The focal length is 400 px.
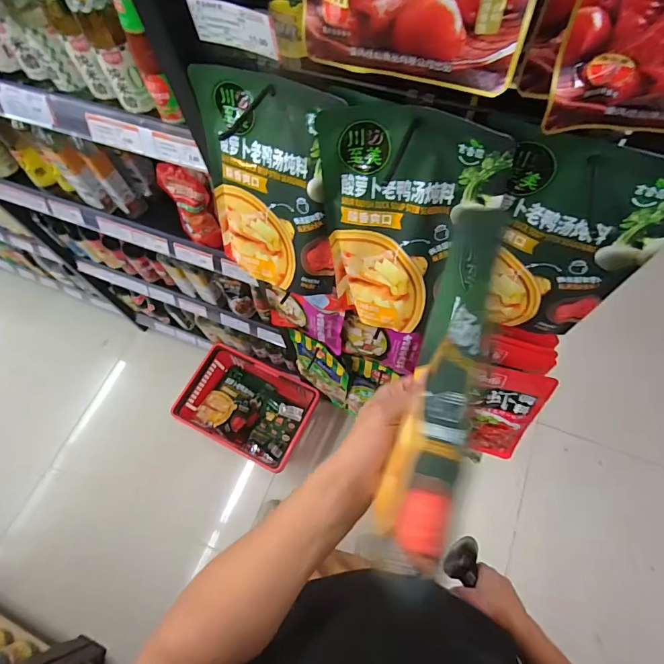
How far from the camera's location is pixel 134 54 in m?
0.47

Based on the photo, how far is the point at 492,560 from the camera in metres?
1.13

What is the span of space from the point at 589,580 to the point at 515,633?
1625 mm

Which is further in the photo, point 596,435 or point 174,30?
point 596,435

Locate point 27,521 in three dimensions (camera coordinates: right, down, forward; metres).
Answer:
(-1.198, 0.744, 1.591)

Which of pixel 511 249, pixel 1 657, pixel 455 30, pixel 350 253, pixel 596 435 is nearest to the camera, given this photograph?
pixel 455 30

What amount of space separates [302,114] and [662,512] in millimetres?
2116

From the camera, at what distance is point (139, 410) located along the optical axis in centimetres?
195.1

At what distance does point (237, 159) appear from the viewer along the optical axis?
1.547ft

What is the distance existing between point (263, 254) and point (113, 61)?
28.1 centimetres

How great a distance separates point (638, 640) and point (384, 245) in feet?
6.40

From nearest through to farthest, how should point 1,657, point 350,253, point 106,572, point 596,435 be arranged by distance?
point 350,253
point 1,657
point 106,572
point 596,435

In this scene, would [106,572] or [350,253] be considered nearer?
[350,253]

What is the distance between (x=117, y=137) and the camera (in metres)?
0.57

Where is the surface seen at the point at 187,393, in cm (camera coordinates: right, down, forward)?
(-46.7, 19.8, 130.6)

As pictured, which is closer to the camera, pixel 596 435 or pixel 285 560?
pixel 285 560

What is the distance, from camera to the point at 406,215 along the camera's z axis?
0.43 meters

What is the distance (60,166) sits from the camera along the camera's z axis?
77.9cm

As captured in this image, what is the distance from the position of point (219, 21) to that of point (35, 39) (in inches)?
12.31

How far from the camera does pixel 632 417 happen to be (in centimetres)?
191.6

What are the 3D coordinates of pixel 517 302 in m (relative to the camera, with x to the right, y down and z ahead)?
(0.220, -0.036, 0.481)

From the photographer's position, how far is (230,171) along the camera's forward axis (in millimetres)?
485

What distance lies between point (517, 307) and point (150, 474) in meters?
1.93
